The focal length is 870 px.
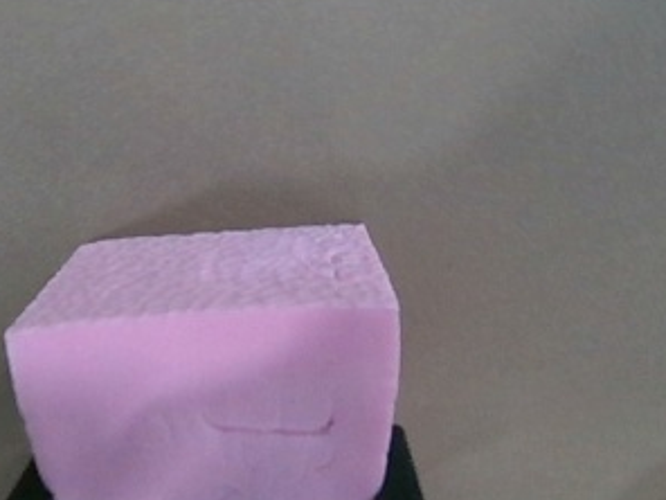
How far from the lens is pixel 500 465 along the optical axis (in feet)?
0.660

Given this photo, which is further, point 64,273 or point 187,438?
point 64,273

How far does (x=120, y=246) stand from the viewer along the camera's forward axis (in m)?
0.176

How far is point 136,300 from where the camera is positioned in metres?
0.134

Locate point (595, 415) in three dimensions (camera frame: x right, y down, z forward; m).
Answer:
(0.057, 0.036, 0.200)

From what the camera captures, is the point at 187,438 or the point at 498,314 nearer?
the point at 187,438

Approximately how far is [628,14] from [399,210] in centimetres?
6.2

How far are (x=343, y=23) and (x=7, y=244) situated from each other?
0.278ft

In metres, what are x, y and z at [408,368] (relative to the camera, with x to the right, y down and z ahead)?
(0.016, 0.025, 0.195)

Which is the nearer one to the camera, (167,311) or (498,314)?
(167,311)

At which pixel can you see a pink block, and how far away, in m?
[210, 476], 0.133 m

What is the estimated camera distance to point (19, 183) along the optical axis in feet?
0.589

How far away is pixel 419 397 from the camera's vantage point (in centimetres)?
19.6

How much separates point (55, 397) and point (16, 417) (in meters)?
0.071

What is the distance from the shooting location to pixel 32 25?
6.77 inches

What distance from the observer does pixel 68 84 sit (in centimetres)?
17.5

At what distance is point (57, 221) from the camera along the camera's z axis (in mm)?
182

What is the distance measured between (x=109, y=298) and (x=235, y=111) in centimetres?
5.7
